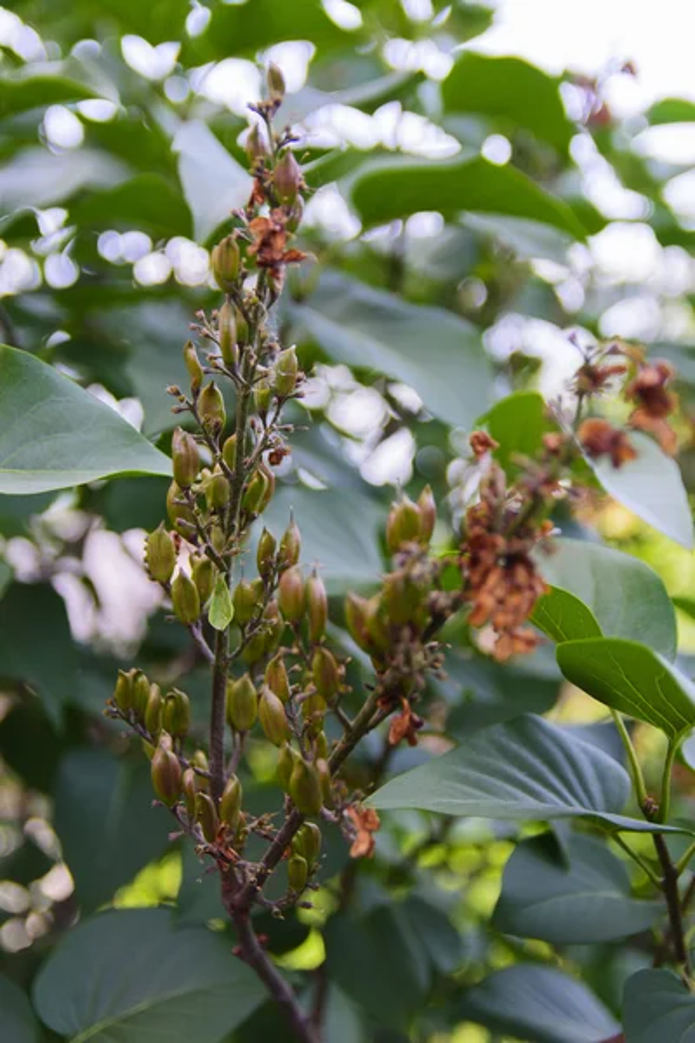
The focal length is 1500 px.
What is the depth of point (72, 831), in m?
0.426
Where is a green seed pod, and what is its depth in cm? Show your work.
Pixel: (317, 607)
Edge pixels: (315, 572), (317, 642)
Span in pixels = sqrt((317 - 315)^2 + (642 - 572)^2) = 70 px
Real span: about 1.3 cm
Depth = focal length * real span / span in pixels = 1500 * 1.3 / 70 = 27.9 cm
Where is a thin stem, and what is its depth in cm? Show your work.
Pixel: (631, 760)
Edge pixels: (615, 710), (645, 805)
Span in pixels = sqrt((645 - 615)^2 + (805 - 710)^2) = 100 px
Real span: about 2.2 cm
Depth = focal length * real span / span in pixels = 1500 * 2.2 / 100 = 33.0 cm
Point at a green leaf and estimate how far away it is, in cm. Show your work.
Pixel: (518, 777)
Edge pixels: (369, 798), (629, 781)
Span in pixels = sqrt((629 - 369)^2 + (798 - 781)^2) = 261 px
Real span: about 5.3 cm
Depth = focal length * real span / span in pixels = 1500 * 5.3 / 261 = 30.5 cm
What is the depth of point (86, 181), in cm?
42.7
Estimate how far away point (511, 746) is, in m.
0.311
